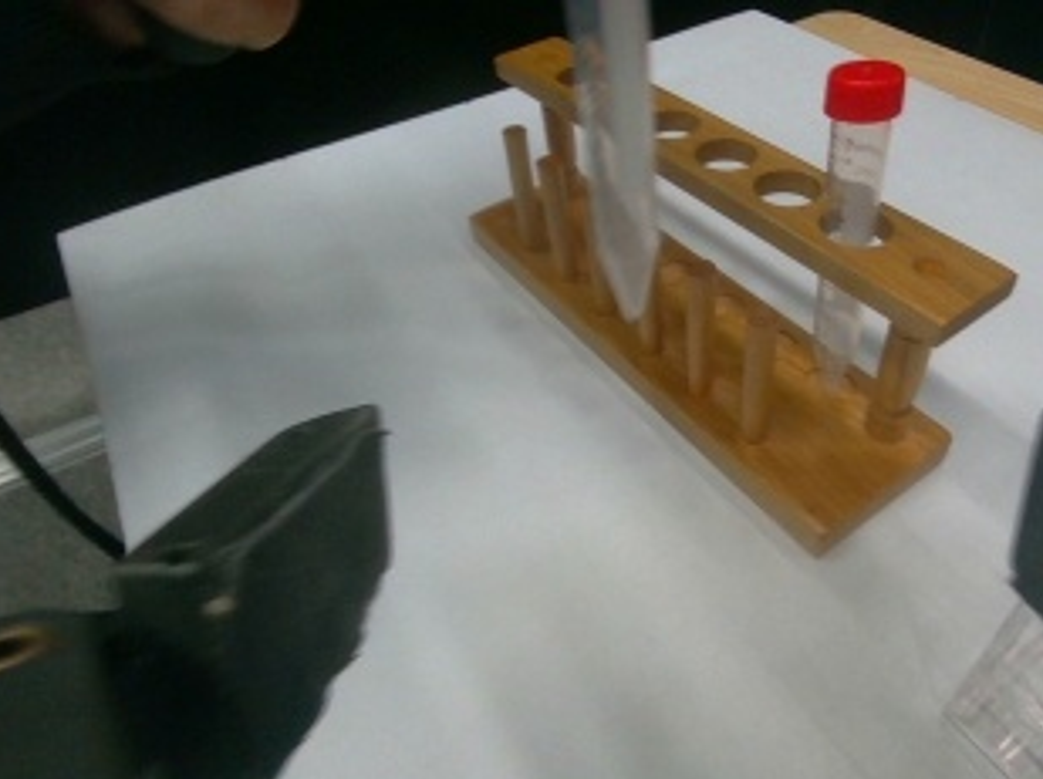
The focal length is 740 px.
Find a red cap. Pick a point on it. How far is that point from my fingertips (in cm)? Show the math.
Where the fingertips would meet: at (684, 446), depth ≈ 11.2 cm
Red cap: at (862, 82), depth ≈ 19.3 cm
Ahead = object depth - fingertip depth = 19.3 - 11.2 = 8.1 cm
Right of the fingertips ≈ 5.3 cm
Down from the fingertips ≈ -9.1 cm
Total distance = sqrt(ahead^2 + right^2 + down^2) = sqrt(8.1^2 + 5.3^2 + (-9.1)^2) = 13.3 cm
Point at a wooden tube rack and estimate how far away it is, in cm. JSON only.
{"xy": [825, 446], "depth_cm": 25.9}
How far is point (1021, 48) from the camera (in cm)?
130.3
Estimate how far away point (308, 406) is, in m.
0.31
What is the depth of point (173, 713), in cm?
6.2
